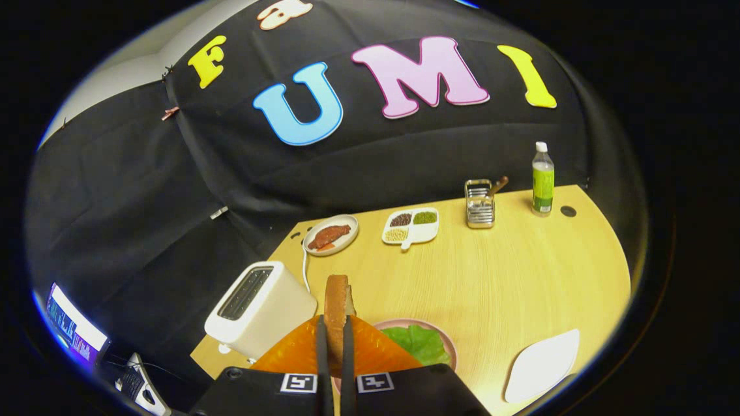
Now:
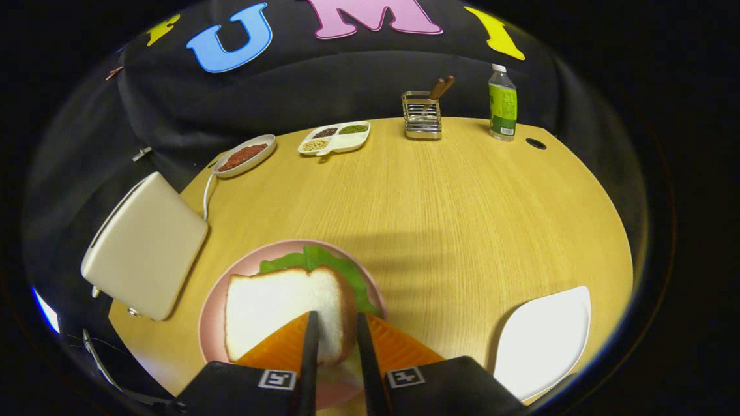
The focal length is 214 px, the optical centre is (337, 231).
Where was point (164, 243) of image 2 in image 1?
[289, 316]
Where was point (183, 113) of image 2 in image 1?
[259, 179]
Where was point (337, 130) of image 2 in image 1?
[411, 218]
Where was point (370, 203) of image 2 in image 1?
[445, 290]
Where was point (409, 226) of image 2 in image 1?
[470, 307]
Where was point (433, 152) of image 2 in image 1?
[488, 241]
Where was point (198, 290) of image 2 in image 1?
hidden
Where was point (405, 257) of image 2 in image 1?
[467, 327]
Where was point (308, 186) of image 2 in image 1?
[397, 273]
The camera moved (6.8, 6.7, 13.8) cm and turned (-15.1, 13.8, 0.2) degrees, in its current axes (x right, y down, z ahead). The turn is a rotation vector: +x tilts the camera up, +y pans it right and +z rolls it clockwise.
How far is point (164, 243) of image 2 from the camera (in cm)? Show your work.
In image 1: (289, 316)
Lens distortion: too large to triangulate
Depth by eye: about 23.5 cm
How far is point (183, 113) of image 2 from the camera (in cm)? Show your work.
In image 1: (259, 179)
Lens distortion: too large to triangulate
Depth by eye: about 55.4 cm
